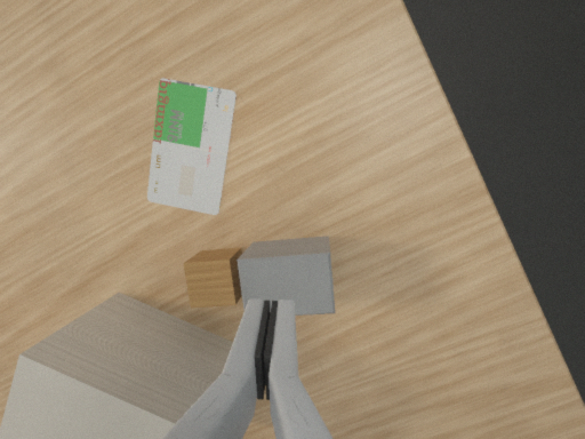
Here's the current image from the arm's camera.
- Compare the block at [289, 273] with the card at [190, 145]: which one is closer to the camera?
= block
- Along the viewing direction, how far away is the cube at [214, 278] in cm?
= 21.0
- Estimate depth: point [241, 81]. Answer in cm.
= 21.7
- Is point [87, 294] nearer to the point the photo was taken from than point [331, 116]?
= No
- how far is the card at [190, 145] from the cube at [214, 278] in real life
Answer in cm.
= 9.3
